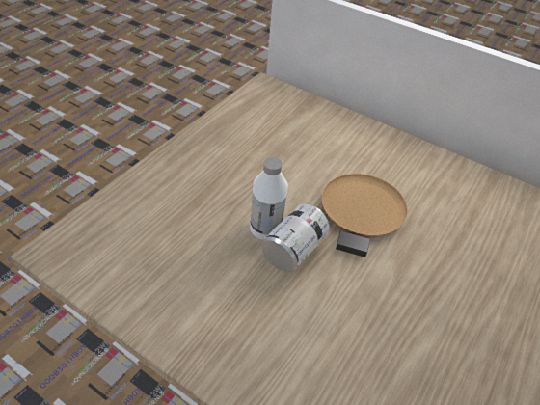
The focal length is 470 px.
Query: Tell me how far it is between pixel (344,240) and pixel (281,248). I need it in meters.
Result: 0.144
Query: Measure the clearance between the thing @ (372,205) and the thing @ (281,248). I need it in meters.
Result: 0.041
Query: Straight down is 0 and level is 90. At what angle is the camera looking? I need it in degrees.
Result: 45
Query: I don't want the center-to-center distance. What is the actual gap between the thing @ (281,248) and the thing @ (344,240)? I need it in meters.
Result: 0.023
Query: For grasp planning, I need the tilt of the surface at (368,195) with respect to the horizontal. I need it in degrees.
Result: 0
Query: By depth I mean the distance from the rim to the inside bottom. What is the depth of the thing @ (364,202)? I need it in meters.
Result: 0.011
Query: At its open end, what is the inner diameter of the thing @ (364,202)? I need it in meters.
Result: 0.165
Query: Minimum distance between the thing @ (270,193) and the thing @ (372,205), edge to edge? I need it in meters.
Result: 0.090
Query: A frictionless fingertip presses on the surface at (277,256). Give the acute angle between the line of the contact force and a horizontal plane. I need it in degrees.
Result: 0
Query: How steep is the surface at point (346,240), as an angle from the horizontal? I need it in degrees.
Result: 1
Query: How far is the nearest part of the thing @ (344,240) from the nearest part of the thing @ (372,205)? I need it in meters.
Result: 0.006
